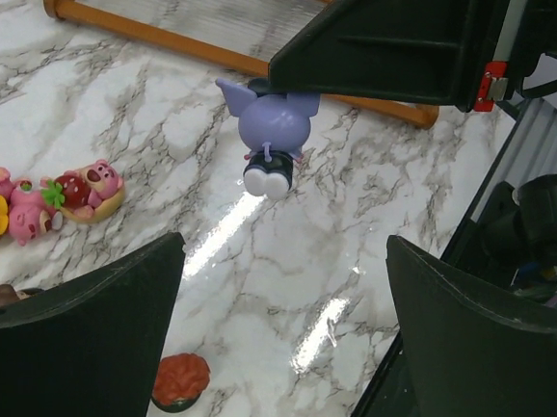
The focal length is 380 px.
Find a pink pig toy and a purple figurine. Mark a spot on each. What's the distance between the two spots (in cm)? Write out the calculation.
Pink pig toy: at (32, 219), depth ≈ 32.5 cm
Purple figurine: at (274, 119), depth ≈ 17.8 cm
Gap across the image ≈ 22.7 cm
Depth gap = 32.5 - 17.8 = 14.7 cm
Total distance = √(gap across the image² + depth gap²) = √(22.7² + 14.7²) = 27.0 cm
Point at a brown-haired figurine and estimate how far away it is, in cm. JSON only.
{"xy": [182, 379], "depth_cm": 29.2}
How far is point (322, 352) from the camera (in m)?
0.384
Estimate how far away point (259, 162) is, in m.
0.181
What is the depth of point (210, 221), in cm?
40.3
